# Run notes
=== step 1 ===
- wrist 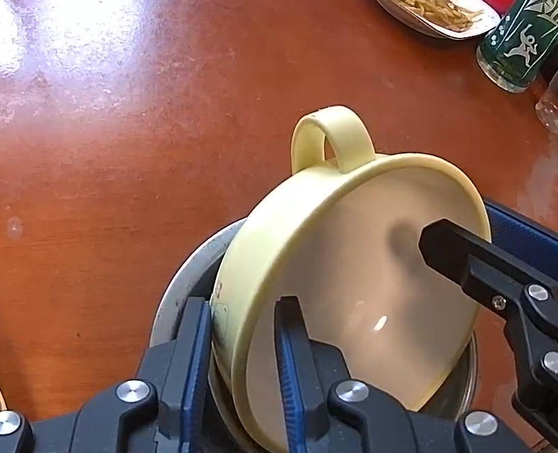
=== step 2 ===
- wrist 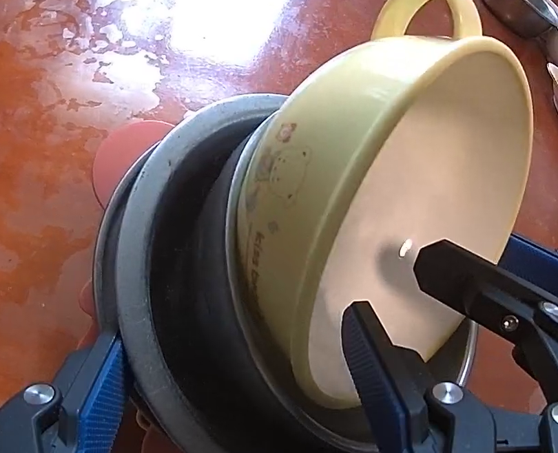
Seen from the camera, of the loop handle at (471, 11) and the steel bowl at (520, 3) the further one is the steel bowl.
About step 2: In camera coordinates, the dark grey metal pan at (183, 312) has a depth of 0.113 m.
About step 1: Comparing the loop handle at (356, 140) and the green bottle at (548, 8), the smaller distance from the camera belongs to the loop handle.
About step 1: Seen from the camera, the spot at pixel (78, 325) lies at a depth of 0.188 m.
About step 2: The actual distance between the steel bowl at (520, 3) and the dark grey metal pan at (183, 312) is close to 0.661 m.
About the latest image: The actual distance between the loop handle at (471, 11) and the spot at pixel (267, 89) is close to 0.194 m.
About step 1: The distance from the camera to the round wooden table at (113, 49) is 0.273 m.
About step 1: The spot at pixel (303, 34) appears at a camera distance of 0.335 m.
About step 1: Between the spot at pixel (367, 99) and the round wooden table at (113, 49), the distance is 0.198 m.
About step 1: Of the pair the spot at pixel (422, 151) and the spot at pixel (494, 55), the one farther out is the spot at pixel (494, 55).
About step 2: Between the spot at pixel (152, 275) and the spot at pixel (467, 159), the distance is 0.115 m.
